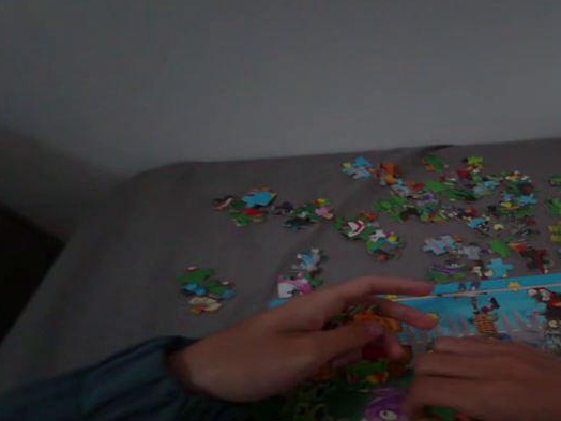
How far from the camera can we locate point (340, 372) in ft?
0.749

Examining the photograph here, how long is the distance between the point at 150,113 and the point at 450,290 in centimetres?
48.0

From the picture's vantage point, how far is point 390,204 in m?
0.372

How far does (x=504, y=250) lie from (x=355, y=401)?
21.5 cm

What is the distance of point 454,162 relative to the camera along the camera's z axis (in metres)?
0.408

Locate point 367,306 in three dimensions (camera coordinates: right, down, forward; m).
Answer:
(0.051, 0.081, 0.213)

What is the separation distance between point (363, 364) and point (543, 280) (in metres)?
0.181

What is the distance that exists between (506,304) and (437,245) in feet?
0.328

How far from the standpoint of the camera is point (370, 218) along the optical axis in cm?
36.0

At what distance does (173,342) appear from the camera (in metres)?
0.188

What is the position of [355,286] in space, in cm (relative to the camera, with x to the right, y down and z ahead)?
(4.1, 5.9, 20.3)

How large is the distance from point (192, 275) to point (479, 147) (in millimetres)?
385

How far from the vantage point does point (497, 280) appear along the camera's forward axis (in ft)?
0.827

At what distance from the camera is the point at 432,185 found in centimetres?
38.3

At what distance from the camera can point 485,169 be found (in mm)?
384

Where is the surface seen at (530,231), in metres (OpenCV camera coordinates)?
(0.239, 0.020, 0.287)

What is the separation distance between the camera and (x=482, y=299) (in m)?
0.241

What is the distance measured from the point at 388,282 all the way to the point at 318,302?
4.8 cm
